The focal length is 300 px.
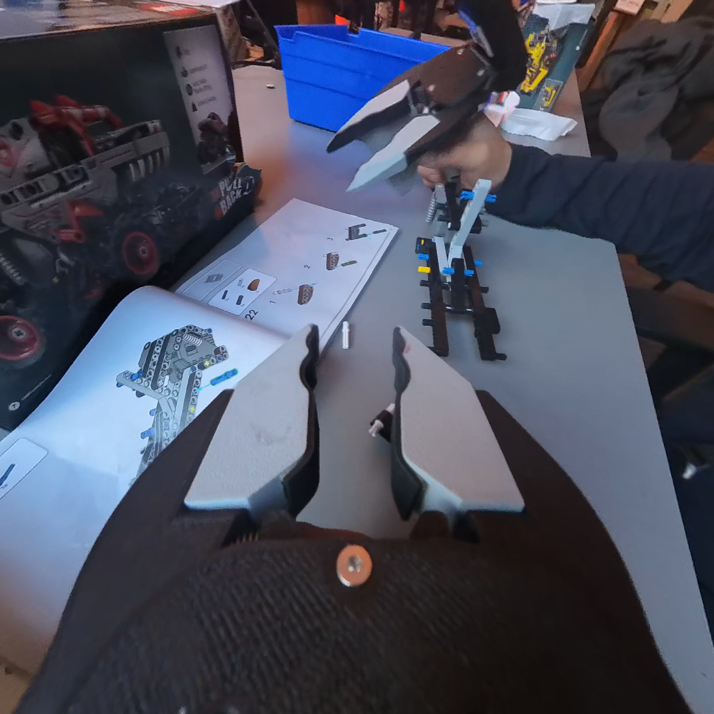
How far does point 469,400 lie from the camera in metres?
0.089

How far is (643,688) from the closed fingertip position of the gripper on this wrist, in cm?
13.3

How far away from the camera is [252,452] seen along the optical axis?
7.3 centimetres

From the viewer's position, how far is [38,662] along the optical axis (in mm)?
114

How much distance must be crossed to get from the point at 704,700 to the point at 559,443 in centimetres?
11.3

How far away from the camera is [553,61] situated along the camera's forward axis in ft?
1.973

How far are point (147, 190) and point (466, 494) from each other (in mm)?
248

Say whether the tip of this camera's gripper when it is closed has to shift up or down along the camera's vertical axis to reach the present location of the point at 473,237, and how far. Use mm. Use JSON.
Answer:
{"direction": "up", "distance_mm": 119}

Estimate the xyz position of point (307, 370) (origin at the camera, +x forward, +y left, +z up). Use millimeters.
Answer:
(105, 17, -5)

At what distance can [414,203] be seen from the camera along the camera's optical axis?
36.6 cm

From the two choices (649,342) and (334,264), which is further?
(649,342)

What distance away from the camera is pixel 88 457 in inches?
6.17

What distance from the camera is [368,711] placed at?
0.037 m

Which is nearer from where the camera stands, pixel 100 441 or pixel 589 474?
pixel 100 441

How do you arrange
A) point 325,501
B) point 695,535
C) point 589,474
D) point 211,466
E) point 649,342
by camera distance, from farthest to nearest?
1. point 649,342
2. point 695,535
3. point 589,474
4. point 325,501
5. point 211,466

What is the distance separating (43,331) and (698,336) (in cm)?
64.3

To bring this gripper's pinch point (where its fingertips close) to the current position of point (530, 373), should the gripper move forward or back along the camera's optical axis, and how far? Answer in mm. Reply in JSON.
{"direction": "forward", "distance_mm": 73}

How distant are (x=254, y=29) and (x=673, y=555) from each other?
3813 millimetres

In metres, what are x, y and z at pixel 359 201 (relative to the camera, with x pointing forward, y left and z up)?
(0.357, -0.003, 0.185)

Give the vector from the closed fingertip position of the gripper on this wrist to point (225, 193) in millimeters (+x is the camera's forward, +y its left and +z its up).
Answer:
(115, 117, 131)

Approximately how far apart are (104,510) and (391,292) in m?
0.233

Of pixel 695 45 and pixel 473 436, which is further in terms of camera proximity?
pixel 695 45

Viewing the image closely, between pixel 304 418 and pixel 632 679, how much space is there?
0.072 meters

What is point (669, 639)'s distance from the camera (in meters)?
0.138

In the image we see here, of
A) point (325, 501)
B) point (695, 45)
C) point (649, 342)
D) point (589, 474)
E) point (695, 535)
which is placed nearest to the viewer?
point (325, 501)

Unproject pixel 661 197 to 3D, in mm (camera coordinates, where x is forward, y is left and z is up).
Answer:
(312, -318, 166)

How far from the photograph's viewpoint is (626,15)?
2244 millimetres
